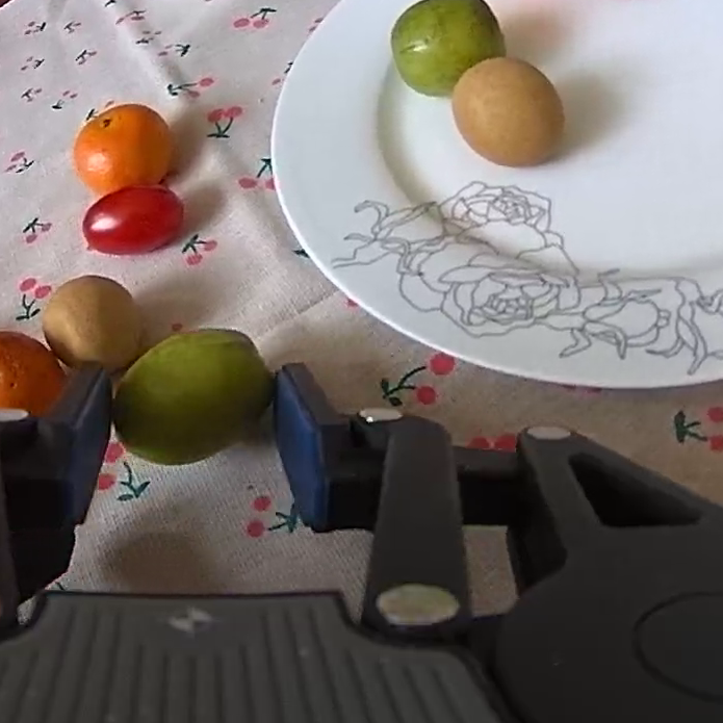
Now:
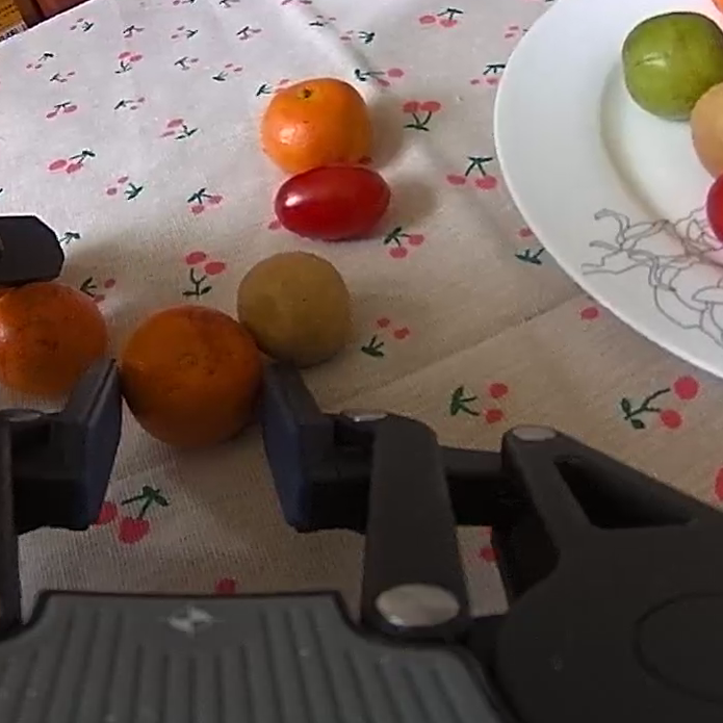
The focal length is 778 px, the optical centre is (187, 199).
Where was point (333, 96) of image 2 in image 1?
[129, 122]
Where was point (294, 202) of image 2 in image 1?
[99, 226]
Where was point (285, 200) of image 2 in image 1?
[91, 224]
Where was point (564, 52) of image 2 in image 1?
[350, 44]
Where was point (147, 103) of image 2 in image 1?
out of view
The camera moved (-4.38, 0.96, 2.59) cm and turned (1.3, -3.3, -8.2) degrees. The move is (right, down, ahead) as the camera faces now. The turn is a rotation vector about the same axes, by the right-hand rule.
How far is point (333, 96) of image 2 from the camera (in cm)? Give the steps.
Same point in image 1: (129, 122)
Lens distortion: small
With the camera's turn undone = (129, 122) rotated by (-1.3, 3.3, 8.2) degrees = (184, 136)
Shift in x = 184 - 333 = -149 px
Pixels from centre = 184 - 187 = -3 px
Depth = (focal length * move right - pixels from centre * move ahead) / shift = (778 * (-4.38) - (-3) * 2.59) / (-149) = (-3407.64 - (-7.77)) / (-149) = -3399.87 / (-149) = 22.8 cm
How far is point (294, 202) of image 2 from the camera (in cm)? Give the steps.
Same point in image 1: (99, 226)
Lens distortion: small
With the camera's turn undone = (99, 226) rotated by (-1.3, 3.3, 8.2) degrees = (140, 234)
Shift in x = 140 - 294 = -154 px
Pixels from centre = 140 - 187 = -47 px
Depth = (focal length * move right - pixels from centre * move ahead) / shift = (778 * (-4.38) - (-47) * 2.59) / (-154) = (-3407.64 - (-121.73)) / (-154) = -3285.91 / (-154) = 21.3 cm
